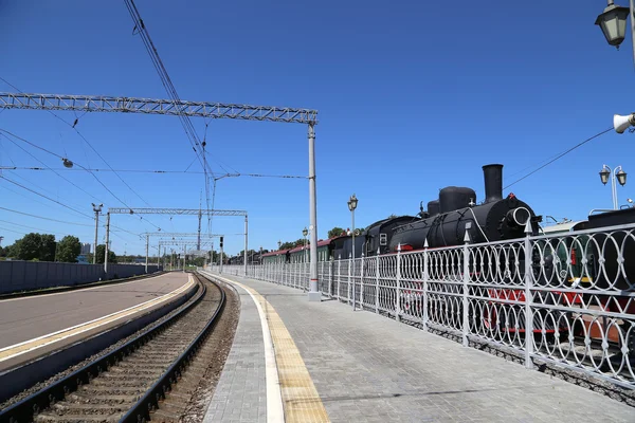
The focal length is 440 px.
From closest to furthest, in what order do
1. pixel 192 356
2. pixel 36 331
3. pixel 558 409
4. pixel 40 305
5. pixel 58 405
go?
pixel 558 409
pixel 58 405
pixel 192 356
pixel 36 331
pixel 40 305

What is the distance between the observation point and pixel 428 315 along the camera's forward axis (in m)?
9.39

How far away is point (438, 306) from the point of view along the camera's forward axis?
29.8 feet

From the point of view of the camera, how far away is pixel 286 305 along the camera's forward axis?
53.3 feet

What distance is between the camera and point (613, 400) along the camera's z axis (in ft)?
15.1

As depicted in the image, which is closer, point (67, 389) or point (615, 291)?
point (615, 291)

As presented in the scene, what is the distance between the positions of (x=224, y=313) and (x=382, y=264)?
723 cm

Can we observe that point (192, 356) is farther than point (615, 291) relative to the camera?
Yes

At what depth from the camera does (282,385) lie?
5.34 metres

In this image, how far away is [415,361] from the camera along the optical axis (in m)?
6.55

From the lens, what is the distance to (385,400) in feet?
15.4

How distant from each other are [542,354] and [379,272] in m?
6.38

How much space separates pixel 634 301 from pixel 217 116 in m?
17.2

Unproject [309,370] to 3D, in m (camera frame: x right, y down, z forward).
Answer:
(-0.11, 2.18, 6.05)

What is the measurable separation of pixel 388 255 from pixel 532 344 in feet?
17.9

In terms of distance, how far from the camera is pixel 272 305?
16422 millimetres

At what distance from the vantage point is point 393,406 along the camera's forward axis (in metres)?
4.50

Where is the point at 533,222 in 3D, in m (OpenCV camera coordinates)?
(4.98, 0.26, 10.16)

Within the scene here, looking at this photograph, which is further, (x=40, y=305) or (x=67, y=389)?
(x=40, y=305)

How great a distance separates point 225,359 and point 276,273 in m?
26.4

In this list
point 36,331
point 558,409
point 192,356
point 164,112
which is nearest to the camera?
point 558,409

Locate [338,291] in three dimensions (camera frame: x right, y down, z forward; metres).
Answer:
(0.83, 3.20, 17.70)

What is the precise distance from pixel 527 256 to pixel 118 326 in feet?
30.4
